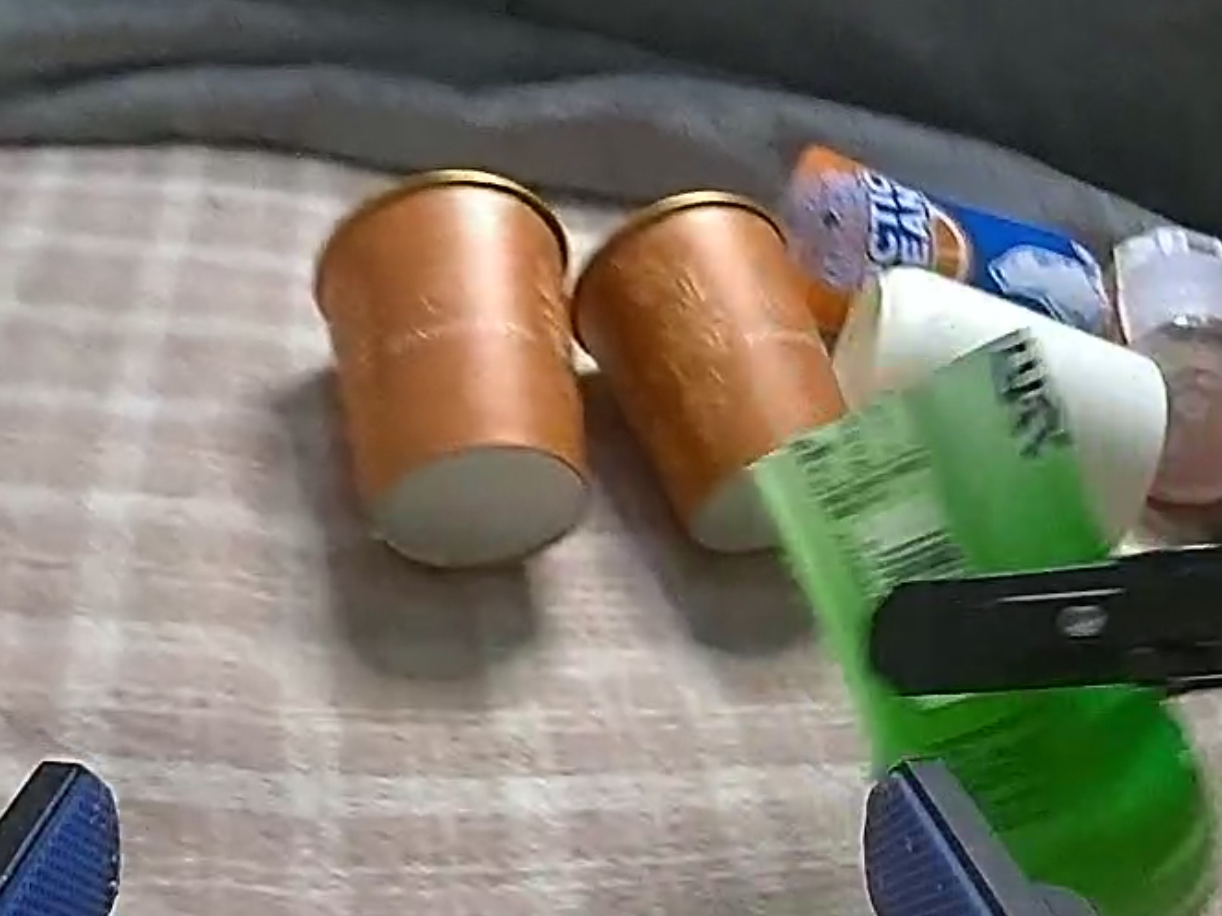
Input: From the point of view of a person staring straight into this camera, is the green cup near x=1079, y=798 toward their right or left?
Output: Left
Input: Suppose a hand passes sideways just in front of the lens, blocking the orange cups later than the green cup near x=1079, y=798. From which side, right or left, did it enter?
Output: Right
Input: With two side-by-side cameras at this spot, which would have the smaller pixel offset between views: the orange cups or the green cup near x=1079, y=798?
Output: The orange cups
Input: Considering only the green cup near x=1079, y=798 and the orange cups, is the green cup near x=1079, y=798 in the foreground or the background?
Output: The foreground
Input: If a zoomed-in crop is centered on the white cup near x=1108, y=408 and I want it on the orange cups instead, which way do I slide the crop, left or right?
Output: Left
